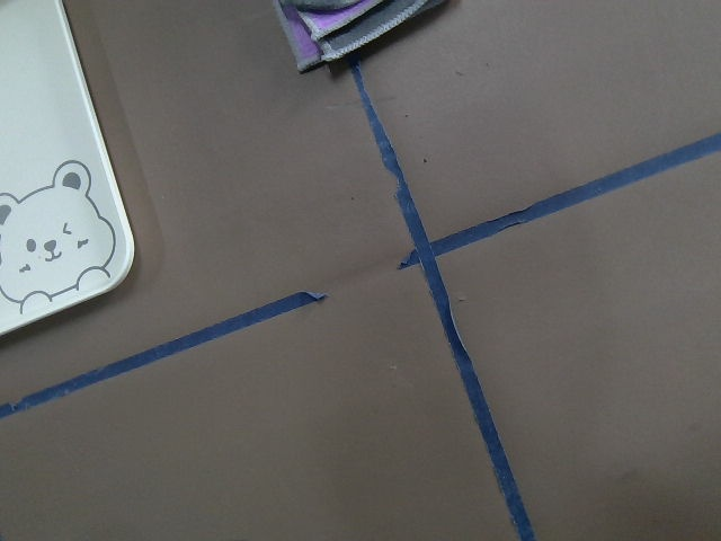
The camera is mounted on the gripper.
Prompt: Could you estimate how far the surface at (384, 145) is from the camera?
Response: 35.3 cm

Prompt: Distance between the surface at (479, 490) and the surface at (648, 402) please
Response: 11.6 cm

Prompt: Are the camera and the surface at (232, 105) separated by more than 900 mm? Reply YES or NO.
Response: NO

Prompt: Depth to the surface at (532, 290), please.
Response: 32.9 cm

